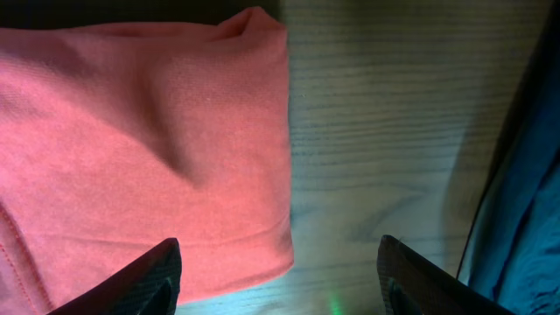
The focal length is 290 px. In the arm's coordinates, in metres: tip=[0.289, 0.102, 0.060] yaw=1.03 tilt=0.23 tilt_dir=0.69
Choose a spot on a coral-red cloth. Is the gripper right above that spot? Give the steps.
Coral-red cloth: pixel (144, 139)
Going straight down, the gripper lands at: (257, 188)
Offset right in the image ≈ -0.044 m
Offset up in the image ≈ 0.028 m
Image right, in the arm's axes = (cos(yaw), sin(yaw)) = (cos(1.03), sin(1.03)) = (0.515, 0.857)
Image up, in the arm's axes = (-sin(yaw), cos(yaw)) = (-0.857, 0.515)
Move = offset right × image right + offset up × image up = -0.044 × (0.515, 0.857) + 0.028 × (-0.857, 0.515) = (-0.047, -0.023) m
Goal = tip + move = (0.289, 0.102) + (-0.047, -0.023) = (0.242, 0.079) m
Distance to move = √((-0.047)² + (-0.023)²) = 0.052 m
Lined up (within 0.02 m)? 0.052 ≥ 0.02, so no
